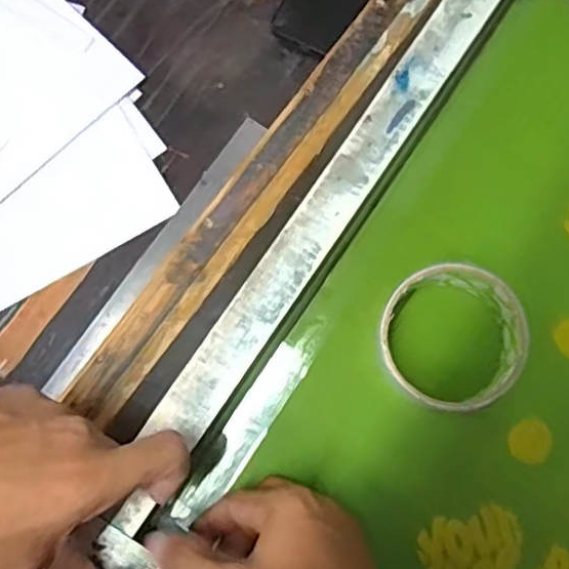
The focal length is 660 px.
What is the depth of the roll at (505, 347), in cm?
39.3
